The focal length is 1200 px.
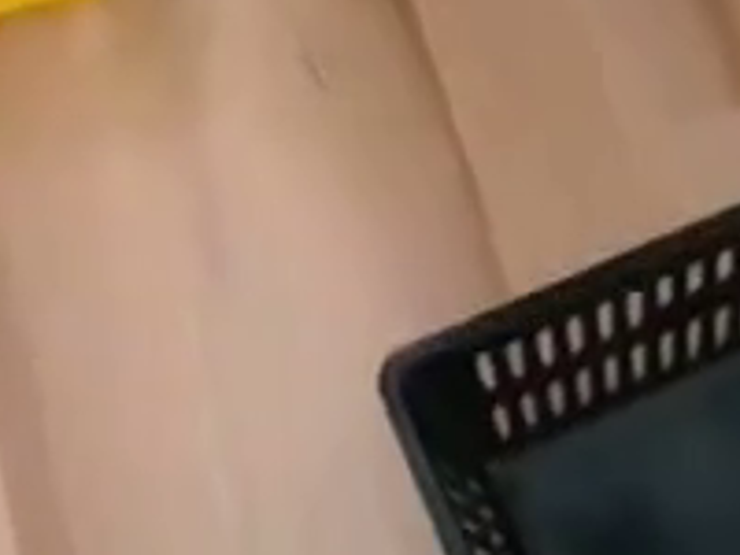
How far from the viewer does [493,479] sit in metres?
0.282

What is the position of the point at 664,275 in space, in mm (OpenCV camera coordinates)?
(62, 0, 251)

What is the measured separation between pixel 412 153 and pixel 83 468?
120 millimetres

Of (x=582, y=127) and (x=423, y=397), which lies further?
(x=582, y=127)

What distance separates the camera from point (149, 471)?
0.301 meters

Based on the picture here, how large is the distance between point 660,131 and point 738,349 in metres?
0.064

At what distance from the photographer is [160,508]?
0.296 metres

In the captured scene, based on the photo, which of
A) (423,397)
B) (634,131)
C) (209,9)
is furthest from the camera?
(209,9)

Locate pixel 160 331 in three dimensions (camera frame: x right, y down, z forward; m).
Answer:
(-0.055, 0.015, 0.317)

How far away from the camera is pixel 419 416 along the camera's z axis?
0.245 m

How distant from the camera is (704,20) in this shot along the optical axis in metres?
0.329

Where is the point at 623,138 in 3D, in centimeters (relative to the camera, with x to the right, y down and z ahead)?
(6.6, -3.5, 31.8)

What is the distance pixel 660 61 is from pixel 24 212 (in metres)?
0.178

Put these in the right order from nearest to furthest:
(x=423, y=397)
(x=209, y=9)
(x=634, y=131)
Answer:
(x=423, y=397) → (x=634, y=131) → (x=209, y=9)

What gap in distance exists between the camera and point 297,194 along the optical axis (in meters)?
0.328

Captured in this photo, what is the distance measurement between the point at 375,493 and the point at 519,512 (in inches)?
1.40

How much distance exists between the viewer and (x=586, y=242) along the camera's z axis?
308 millimetres

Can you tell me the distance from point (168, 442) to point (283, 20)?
12.7 cm

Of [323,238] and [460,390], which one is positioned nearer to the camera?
[460,390]

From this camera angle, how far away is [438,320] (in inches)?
12.00

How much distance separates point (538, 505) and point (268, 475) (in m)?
0.067

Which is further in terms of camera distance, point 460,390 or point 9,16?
point 9,16

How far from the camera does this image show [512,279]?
12.07 inches
